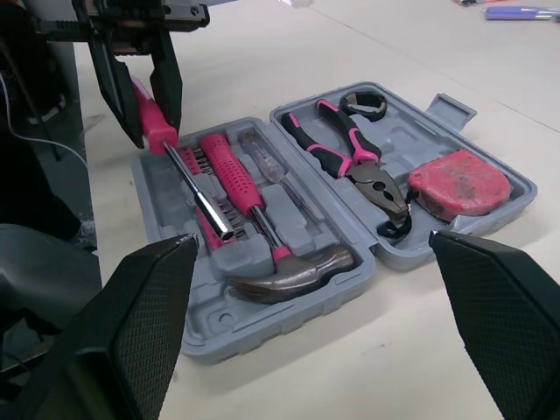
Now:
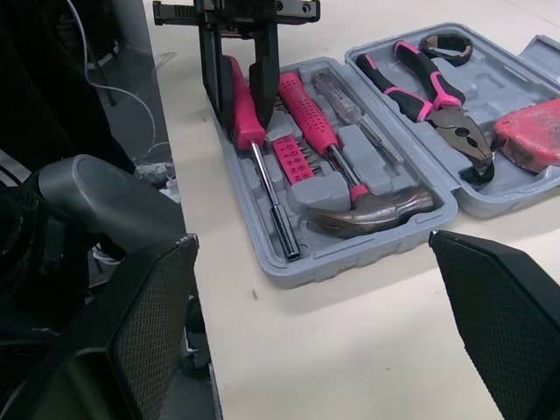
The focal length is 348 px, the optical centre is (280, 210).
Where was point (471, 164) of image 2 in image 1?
[387, 218]
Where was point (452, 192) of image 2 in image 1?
[370, 248]
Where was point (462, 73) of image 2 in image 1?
[378, 128]
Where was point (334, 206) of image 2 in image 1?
[256, 271]
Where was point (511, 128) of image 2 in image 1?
[422, 180]
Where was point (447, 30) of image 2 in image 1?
[364, 88]
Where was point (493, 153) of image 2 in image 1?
[408, 205]
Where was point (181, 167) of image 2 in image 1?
[104, 234]
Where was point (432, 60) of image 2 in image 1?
[351, 117]
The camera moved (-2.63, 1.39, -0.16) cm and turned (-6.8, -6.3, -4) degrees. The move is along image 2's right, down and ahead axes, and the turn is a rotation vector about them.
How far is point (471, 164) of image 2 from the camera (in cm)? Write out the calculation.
Same point in image 1: (387, 218)
Lens distortion: small
Without the rotation = (387, 218) rotated by (6.8, 6.3, 4) degrees = (432, 185)
Shift in x = 432 - 471 = -39 px
Pixels from centre = 432 - 280 = 152 px
Depth = (focal length * move right - pixels from centre * move ahead) / shift = (348 * (-2.63) - 152 * (-0.16)) / (-39) = (-915.24 - (-24.32)) / (-39) = -890.92 / (-39) = 22.8 cm
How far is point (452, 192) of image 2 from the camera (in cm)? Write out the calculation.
Same point in image 1: (370, 248)
Lens distortion: small
Without the rotation = (370, 248) rotated by (6.8, 6.3, 4) degrees = (410, 215)
Shift in x = 410 - 452 = -42 px
Pixels from centre = 410 - 280 = 130 px
Depth = (focal length * move right - pixels from centre * move ahead) / shift = (348 * (-2.63) - 130 * (-0.16)) / (-42) = (-915.24 - (-20.8)) / (-42) = -894.44 / (-42) = 21.3 cm
